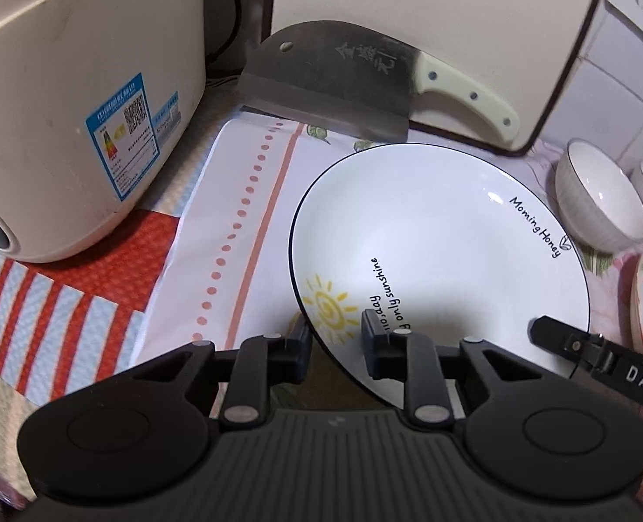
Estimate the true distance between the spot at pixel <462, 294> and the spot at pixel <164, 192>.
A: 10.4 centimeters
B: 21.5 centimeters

B

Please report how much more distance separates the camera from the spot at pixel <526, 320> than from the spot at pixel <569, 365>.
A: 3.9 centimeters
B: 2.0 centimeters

A

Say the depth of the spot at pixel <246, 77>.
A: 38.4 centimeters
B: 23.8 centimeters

B

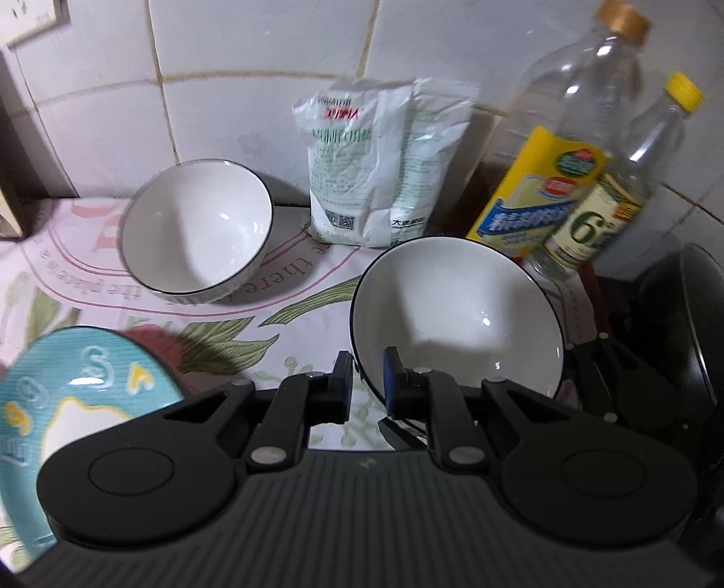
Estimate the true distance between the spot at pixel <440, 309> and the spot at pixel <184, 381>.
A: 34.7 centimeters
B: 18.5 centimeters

B

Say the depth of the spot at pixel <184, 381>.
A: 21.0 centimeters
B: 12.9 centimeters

A

